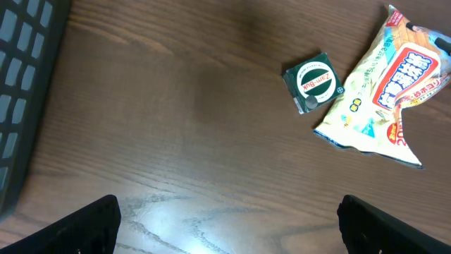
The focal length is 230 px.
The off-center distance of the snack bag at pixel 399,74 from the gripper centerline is 22.1 centimeters to the right.
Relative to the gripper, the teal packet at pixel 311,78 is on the right.
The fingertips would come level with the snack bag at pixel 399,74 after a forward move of 21.9 centimeters.
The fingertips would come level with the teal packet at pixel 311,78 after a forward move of 23.2 centimeters.
